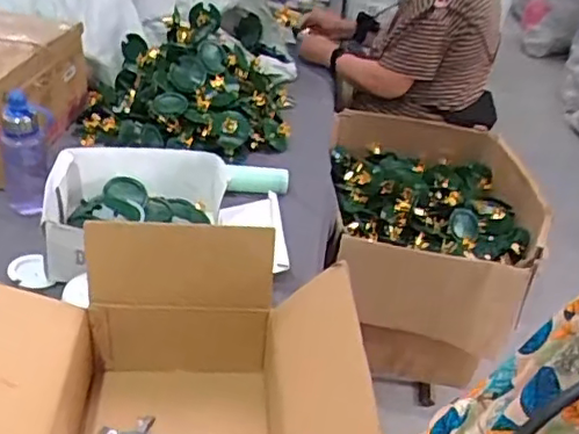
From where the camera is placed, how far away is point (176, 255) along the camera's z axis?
78.6 centimetres

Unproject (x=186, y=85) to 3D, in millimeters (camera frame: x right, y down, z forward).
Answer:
(-217, -276, 1360)

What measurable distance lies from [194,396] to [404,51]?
88.9 cm

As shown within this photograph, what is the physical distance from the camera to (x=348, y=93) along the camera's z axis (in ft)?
5.23

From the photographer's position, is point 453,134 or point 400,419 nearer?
point 453,134

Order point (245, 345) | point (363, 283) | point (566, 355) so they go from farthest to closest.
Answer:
1. point (363, 283)
2. point (245, 345)
3. point (566, 355)

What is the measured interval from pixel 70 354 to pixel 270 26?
118.7 centimetres

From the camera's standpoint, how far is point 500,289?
1.21m

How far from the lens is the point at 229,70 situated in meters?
1.42

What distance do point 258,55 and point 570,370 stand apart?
1445mm

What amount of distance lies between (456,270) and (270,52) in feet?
2.63

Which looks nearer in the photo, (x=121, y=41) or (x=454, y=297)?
(x=454, y=297)

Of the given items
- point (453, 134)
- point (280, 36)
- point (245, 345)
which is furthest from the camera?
point (280, 36)

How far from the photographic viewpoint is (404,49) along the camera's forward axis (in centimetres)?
140.7

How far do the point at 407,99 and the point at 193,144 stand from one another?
50.6 centimetres

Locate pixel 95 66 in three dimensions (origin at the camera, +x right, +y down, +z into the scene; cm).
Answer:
(-46.8, -36.3, 155.7)

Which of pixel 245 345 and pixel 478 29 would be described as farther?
pixel 478 29

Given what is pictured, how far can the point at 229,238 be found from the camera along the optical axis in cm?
78.6

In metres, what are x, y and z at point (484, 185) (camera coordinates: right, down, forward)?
(0.431, -0.071, 1.461)

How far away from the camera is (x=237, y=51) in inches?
59.10

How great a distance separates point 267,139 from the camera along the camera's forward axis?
137.7 cm

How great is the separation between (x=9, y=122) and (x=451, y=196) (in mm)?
887

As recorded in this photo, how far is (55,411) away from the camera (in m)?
0.72
